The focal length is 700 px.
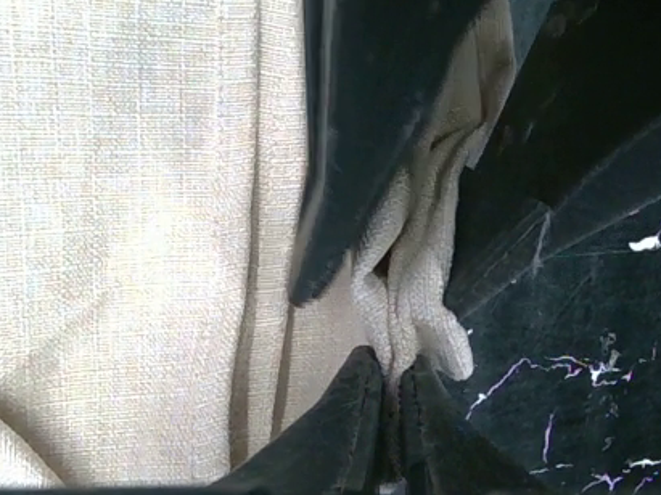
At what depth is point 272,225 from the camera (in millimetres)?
175

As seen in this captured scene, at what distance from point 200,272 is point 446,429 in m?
0.087

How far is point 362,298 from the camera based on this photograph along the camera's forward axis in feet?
0.470

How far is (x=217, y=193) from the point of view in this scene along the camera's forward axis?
169 mm

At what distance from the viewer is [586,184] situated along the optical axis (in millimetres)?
103

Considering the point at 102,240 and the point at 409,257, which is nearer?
the point at 409,257

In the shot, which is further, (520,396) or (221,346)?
(520,396)

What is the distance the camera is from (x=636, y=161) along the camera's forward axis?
3.78 inches

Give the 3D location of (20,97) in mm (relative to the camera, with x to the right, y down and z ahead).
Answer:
(-65, -32, 156)

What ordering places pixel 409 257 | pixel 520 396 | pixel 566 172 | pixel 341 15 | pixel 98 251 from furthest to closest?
pixel 520 396, pixel 98 251, pixel 409 257, pixel 566 172, pixel 341 15

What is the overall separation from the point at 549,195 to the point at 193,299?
0.296ft

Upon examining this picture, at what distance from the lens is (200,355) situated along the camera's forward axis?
0.168 m

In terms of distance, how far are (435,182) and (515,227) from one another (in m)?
0.033

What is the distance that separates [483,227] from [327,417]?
49 millimetres

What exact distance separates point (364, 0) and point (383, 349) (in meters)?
0.075

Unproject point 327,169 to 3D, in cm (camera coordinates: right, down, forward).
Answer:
(0.0, -1.2, 11.0)

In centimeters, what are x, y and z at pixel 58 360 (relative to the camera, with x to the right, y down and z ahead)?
(-6.1, 2.6, 16.4)

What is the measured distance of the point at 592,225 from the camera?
11.2 cm

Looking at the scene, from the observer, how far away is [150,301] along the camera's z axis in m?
0.166

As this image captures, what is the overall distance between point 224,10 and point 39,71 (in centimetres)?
4.2

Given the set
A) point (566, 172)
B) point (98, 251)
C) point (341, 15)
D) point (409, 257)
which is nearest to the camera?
point (341, 15)

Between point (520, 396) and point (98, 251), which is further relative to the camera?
point (520, 396)

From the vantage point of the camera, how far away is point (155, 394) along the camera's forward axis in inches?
6.58
